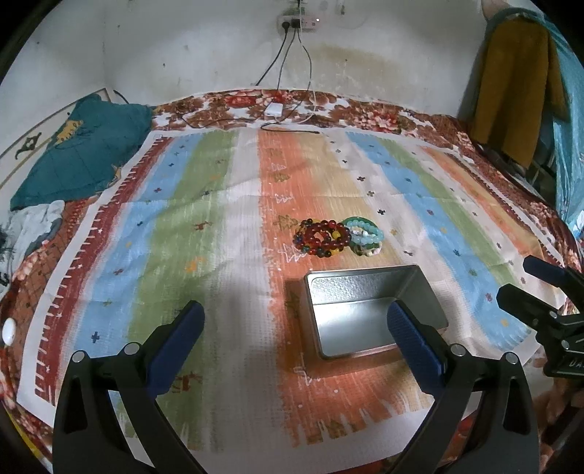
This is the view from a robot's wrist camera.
1. how much further is the point at x=296, y=109 than the empty metal tin seen at x=365, y=309 from the cam
57.5 cm
2. What's the depth of the point at x=455, y=84 in this frame?
85.8 cm
3. What's the z-distance of the striped cloth seen at x=204, y=226 from the camera?
34.6 cm
4. What's the camera depth reading for the point at x=252, y=120?
75.3 cm
5. need distance the striped cloth seen at x=204, y=226 to the point at x=252, y=120
59.6 cm
